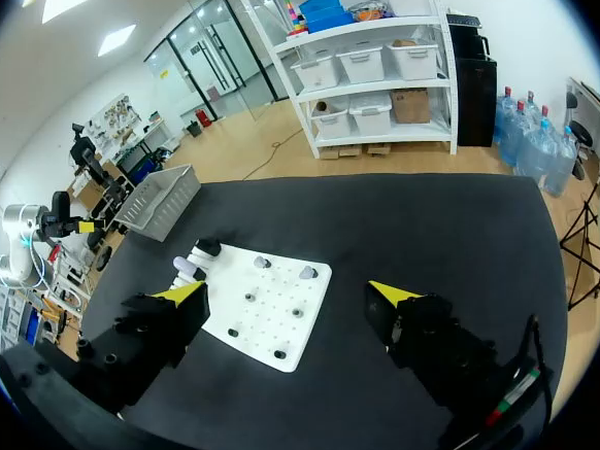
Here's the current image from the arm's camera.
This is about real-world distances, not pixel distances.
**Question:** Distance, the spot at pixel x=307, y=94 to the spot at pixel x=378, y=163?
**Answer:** Just about 0.73 m.

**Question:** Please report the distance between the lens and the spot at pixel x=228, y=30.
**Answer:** Approximately 2.28 m.

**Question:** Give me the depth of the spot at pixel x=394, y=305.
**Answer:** That's 0.08 m.

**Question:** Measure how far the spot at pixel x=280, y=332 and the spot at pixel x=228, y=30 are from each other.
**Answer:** Around 3.96 m.

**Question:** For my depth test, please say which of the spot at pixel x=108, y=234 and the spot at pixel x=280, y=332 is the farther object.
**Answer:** The spot at pixel x=108, y=234 lies farther out.

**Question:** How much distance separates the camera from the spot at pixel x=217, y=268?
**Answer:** 0.37 m from the camera.

